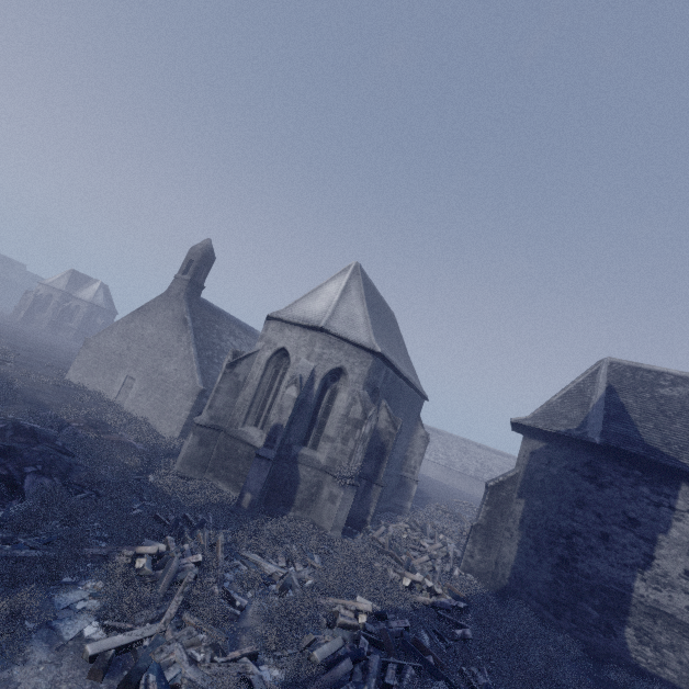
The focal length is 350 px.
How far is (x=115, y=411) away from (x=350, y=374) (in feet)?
47.3

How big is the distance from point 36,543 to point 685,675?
59.7ft

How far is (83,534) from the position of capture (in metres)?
7.98

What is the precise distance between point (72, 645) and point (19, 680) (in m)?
0.79

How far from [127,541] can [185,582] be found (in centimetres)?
206

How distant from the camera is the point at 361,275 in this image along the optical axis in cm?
1812

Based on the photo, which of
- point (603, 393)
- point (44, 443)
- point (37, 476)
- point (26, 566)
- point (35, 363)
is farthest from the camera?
point (35, 363)

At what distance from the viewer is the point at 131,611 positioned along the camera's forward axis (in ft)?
20.1

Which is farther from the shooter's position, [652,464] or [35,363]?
[35,363]

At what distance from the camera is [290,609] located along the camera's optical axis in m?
7.57

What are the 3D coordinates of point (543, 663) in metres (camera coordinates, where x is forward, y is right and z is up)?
(9.56, 5.46, -8.76)

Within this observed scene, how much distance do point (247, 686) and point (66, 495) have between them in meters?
6.74

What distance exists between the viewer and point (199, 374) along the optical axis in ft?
68.9

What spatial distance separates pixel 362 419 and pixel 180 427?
11.6 m

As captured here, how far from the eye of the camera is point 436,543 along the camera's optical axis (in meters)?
16.3

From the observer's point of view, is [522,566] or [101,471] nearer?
[101,471]

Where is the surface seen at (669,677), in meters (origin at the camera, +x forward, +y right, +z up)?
(10.89, 10.19, -10.45)

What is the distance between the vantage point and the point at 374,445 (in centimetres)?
1672

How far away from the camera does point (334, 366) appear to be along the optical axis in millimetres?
14592

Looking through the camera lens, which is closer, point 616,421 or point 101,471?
point 101,471

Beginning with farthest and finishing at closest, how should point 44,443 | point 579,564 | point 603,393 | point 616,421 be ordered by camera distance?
point 603,393, point 616,421, point 579,564, point 44,443

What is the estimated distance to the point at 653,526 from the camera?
39.8 ft

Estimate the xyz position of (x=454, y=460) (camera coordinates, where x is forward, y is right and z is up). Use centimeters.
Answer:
(6415, 2020, -2133)
